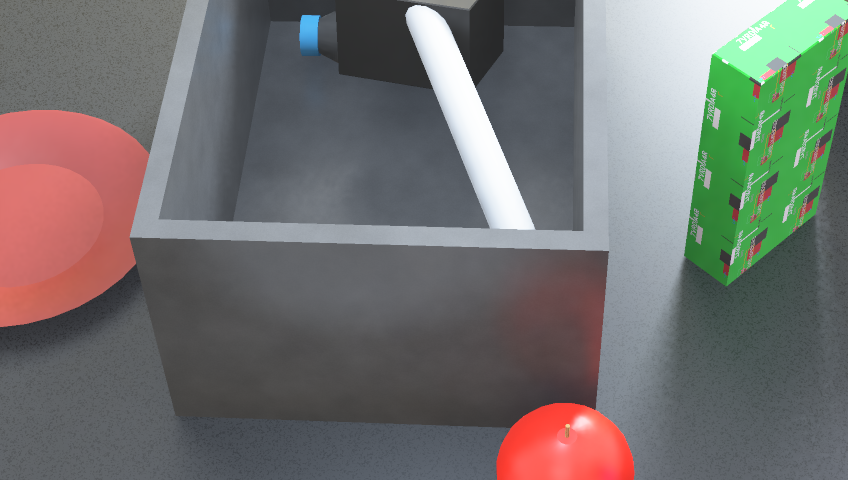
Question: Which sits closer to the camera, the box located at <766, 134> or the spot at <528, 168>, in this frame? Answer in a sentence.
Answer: Out of the box located at <766, 134> and the spot at <528, 168>, closest to the camera is the box located at <766, 134>.

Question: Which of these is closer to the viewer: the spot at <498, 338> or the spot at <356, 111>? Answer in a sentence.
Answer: Checking the spot at <498, 338> against the spot at <356, 111>, the one with less depth is the spot at <498, 338>.

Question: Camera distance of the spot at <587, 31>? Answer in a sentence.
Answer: The spot at <587, 31> lies at roughly 39 in from the camera.

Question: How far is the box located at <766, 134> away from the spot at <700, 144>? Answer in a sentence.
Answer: The distance from the box located at <766, 134> to the spot at <700, 144> is 2 in.

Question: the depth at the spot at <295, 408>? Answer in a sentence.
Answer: The spot at <295, 408> sits 39 in from the camera.

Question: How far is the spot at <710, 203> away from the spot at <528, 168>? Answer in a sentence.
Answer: The spot at <710, 203> and the spot at <528, 168> sit about 6 in from each other.

